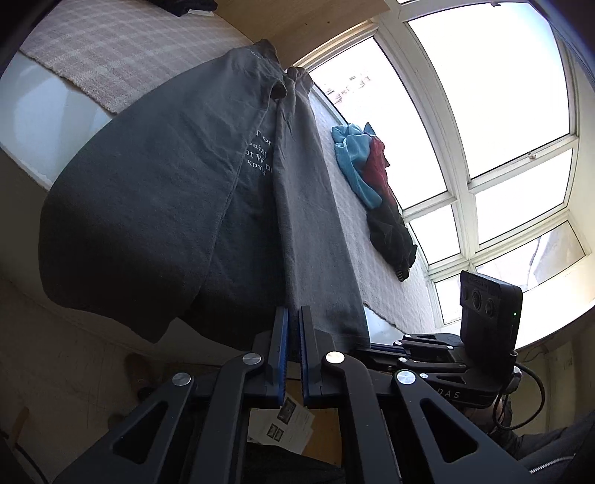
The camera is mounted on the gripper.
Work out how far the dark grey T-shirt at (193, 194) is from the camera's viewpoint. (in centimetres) ~13.1 cm
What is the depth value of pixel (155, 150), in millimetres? ~113 mm
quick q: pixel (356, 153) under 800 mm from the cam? yes
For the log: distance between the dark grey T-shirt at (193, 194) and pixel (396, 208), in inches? ~21.4 in
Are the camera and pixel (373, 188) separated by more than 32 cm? yes
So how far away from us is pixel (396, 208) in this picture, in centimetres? ~55.3 cm
